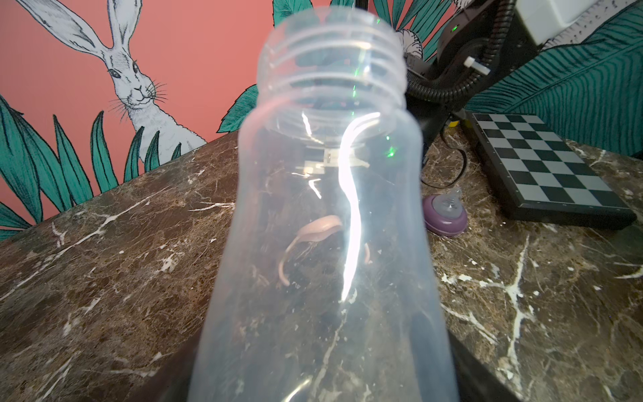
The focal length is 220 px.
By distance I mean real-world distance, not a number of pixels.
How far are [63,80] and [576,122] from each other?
1019 millimetres

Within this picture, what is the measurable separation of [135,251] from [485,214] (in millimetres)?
542

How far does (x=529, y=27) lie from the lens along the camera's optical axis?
0.176m

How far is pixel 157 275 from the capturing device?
0.311 metres

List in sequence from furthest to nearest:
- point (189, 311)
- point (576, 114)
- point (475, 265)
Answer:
point (576, 114)
point (475, 265)
point (189, 311)

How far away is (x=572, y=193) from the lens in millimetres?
336

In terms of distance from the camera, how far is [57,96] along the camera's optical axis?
1.215ft

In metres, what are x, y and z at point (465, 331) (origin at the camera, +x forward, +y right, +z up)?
(0.248, 0.165, -0.141)

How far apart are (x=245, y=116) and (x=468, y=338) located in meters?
0.625

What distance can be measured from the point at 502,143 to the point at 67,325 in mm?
716

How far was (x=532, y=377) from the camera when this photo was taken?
0.719ft

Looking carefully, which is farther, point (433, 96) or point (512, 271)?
point (512, 271)

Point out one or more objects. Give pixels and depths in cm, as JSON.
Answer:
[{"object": "purple nipple collar", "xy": [445, 217], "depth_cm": 32.2}, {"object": "checkerboard", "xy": [543, 167], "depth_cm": 37.7}]

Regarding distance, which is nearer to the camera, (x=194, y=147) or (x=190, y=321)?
(x=190, y=321)

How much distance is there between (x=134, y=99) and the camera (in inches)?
17.32

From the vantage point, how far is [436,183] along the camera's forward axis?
0.406m

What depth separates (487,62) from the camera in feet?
0.623

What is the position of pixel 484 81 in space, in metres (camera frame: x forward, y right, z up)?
(0.200, 0.149, 0.094)
